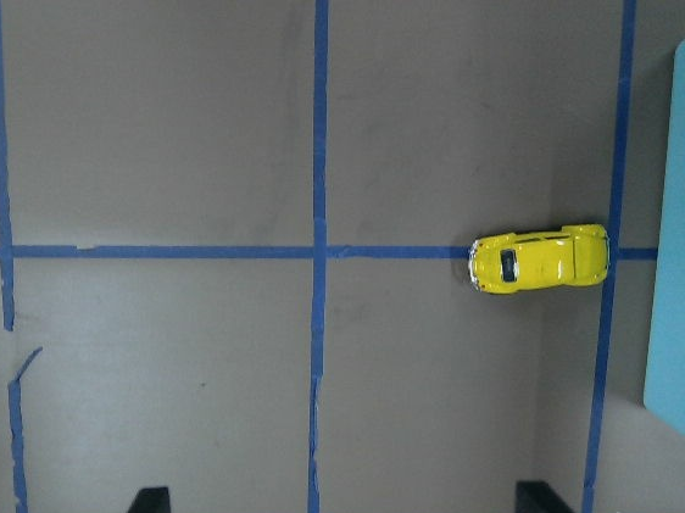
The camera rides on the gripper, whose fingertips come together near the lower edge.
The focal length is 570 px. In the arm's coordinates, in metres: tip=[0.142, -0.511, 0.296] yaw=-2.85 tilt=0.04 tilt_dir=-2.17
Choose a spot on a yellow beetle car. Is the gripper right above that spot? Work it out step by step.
Yellow beetle car: pixel (510, 262)
Spot straight below the gripper: (300, 332)
Offset right in the image ≈ 0.157 m
Offset up in the image ≈ 0.055 m
Image right, in the arm's axes = (cos(yaw), sin(yaw)) = (cos(-2.85), sin(-2.85)) = (-0.958, -0.287)
Image up, in the arm's axes = (-sin(yaw), cos(yaw)) = (0.287, -0.958)
Move = offset right × image right + offset up × image up = 0.157 × (-0.958, -0.287) + 0.055 × (0.287, -0.958) = (-0.135, -0.098) m
New position = tip + move = (0.142, -0.511) + (-0.135, -0.098) = (0.007, -0.609) m
Distance to move = √((-0.135)² + (-0.098)²) = 0.167 m
Lined up (within 0.02 m)? 0.167 ≥ 0.02, so no
